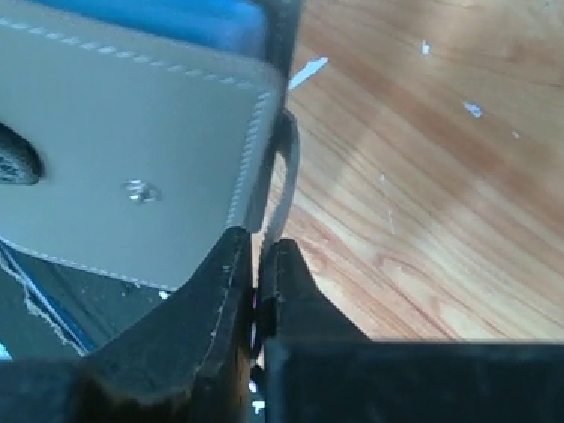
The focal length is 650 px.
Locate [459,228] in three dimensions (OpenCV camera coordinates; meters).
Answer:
(0.059, 0.005, 0.214)

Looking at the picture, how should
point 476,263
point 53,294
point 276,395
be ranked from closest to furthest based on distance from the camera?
point 276,395, point 476,263, point 53,294

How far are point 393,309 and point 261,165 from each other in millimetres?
115

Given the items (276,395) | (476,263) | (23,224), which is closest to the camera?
(276,395)

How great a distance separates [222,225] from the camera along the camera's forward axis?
0.156m

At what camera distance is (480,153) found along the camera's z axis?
0.206 metres

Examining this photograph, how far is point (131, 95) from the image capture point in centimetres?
12.7

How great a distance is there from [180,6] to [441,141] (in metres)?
0.120

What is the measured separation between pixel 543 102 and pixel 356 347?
178mm

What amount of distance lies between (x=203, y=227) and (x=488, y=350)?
0.416 feet

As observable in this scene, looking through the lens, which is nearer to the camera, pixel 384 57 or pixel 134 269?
pixel 134 269

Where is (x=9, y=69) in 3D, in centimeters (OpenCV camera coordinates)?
(-5.5, -2.9, 12.9)

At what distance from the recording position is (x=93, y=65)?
0.402ft

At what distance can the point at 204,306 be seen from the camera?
0.320 feet

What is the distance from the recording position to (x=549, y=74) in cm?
18.9

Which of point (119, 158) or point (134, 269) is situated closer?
point (119, 158)

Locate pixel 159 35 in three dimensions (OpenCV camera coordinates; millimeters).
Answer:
(-23, -33, 120)

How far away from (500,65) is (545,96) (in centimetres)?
1.7

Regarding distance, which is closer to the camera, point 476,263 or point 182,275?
point 182,275

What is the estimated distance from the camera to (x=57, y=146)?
0.146 meters

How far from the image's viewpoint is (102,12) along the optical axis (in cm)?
12.0

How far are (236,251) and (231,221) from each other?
0.093ft

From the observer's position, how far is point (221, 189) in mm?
145
